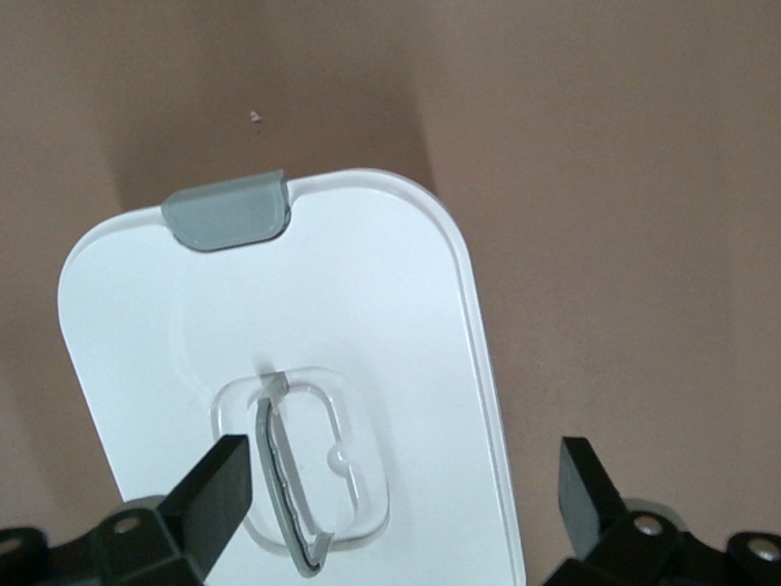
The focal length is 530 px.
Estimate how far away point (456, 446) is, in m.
0.303
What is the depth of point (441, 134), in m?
0.409
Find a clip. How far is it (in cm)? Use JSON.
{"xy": [227, 210], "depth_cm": 26.6}
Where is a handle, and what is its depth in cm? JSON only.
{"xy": [288, 484], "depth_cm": 30.1}
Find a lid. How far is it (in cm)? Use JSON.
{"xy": [381, 288], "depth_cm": 27.9}
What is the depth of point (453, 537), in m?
0.322
